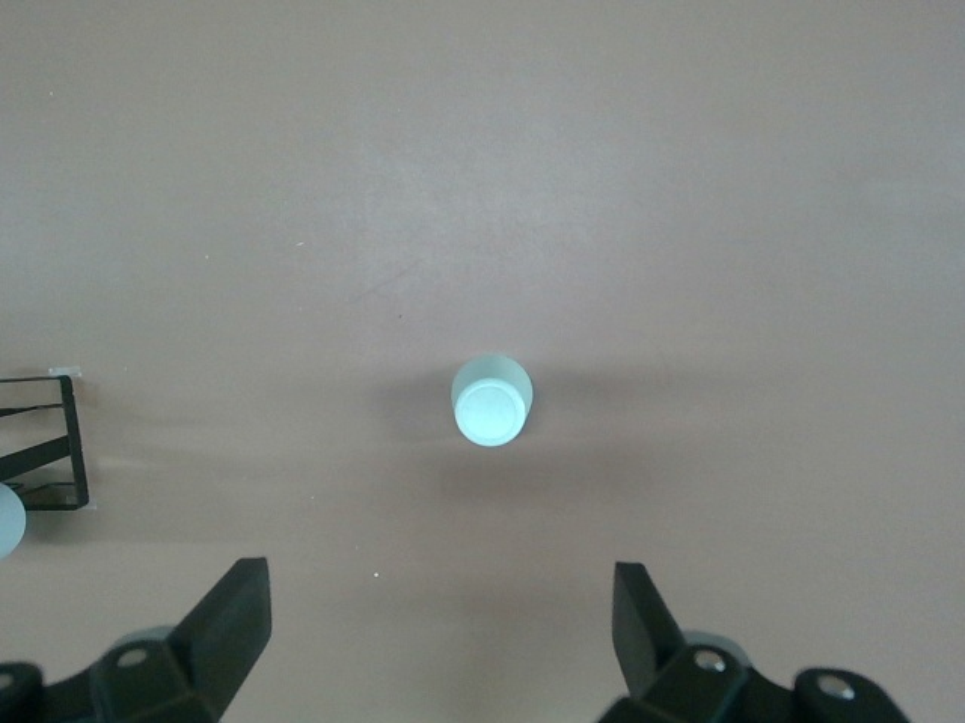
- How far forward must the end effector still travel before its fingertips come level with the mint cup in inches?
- Approx. 11.3 inches
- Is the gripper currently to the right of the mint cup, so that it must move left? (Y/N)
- N
